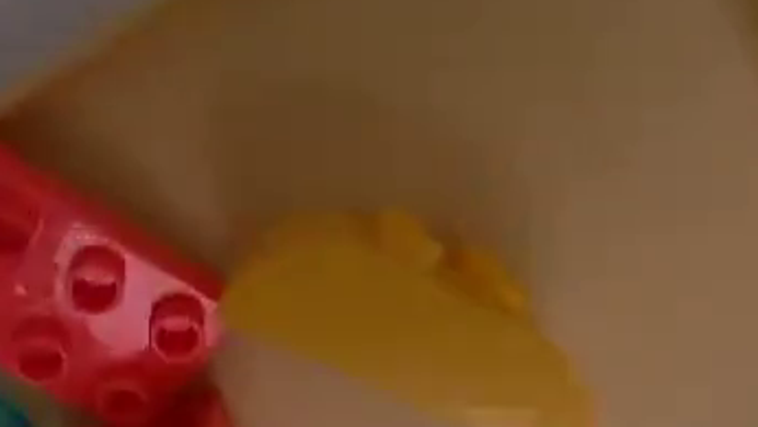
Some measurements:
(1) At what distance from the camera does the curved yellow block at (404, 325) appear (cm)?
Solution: 13.5 cm
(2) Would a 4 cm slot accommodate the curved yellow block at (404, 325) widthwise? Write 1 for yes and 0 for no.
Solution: 1
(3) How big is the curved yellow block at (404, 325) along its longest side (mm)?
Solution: 59 mm
